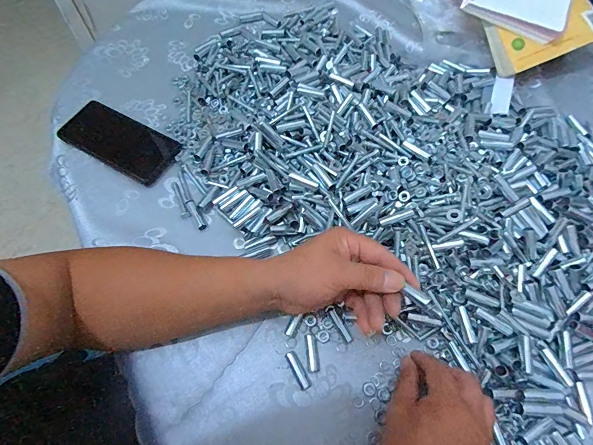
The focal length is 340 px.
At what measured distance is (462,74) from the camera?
1.783ft

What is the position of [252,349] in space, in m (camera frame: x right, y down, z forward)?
(-0.047, 0.139, 0.373)

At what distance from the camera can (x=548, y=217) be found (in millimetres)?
417

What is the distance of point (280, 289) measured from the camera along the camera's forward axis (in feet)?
1.037

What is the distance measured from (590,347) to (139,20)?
803 mm

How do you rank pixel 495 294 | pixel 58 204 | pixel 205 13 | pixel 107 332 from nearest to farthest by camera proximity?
1. pixel 107 332
2. pixel 495 294
3. pixel 205 13
4. pixel 58 204

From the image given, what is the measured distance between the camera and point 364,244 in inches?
12.73

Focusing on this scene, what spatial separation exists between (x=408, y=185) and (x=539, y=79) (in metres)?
0.347

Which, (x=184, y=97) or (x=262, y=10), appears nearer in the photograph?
(x=184, y=97)

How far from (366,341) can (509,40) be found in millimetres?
496

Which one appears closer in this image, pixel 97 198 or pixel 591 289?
pixel 591 289

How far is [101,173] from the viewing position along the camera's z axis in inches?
18.33

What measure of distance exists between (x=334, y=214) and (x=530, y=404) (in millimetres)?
274

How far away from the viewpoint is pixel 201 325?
34.6cm

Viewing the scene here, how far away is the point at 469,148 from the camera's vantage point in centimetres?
43.6

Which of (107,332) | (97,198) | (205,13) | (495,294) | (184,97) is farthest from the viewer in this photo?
(205,13)

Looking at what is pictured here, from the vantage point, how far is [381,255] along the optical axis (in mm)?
324

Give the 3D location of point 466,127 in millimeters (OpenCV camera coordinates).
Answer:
(223, -125, 450)

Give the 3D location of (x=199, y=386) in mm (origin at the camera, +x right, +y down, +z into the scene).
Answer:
(-101, 170, 355)

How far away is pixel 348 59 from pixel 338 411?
49.2 cm

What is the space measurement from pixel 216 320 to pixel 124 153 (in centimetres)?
28.5

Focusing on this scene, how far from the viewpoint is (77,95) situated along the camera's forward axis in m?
0.528

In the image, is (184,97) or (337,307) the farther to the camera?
(184,97)
